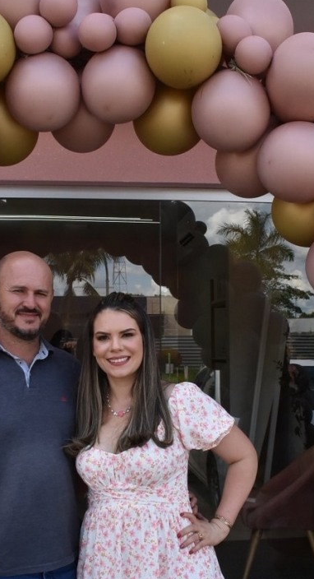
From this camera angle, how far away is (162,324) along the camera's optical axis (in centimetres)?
371

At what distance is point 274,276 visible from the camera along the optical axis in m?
3.86

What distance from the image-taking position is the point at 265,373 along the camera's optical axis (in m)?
3.83

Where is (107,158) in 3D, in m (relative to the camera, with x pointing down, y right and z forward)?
(-0.64, -0.24, 3.57)

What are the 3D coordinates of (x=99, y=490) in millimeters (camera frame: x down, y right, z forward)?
(538, -155, 1909)

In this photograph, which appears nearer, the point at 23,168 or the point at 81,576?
the point at 81,576

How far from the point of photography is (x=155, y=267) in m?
3.73

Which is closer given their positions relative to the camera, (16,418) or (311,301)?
(16,418)

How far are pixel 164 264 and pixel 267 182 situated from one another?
218 centimetres

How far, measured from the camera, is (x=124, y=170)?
3586 millimetres

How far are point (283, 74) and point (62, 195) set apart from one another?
2.25 m

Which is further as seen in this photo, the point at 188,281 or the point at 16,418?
the point at 188,281

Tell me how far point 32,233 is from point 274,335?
1374mm

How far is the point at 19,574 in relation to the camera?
1891 mm

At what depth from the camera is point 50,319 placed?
3647mm

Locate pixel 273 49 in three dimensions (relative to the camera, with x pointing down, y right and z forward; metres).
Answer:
(-0.53, 0.26, 1.61)

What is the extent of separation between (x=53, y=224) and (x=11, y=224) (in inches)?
8.0

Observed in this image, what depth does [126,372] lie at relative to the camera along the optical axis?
6.28 feet

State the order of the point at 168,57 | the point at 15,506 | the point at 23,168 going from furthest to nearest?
the point at 23,168
the point at 15,506
the point at 168,57

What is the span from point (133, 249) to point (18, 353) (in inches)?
68.9

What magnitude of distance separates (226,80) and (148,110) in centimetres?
21

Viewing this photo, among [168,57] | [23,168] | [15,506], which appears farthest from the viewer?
[23,168]

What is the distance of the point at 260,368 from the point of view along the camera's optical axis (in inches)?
151
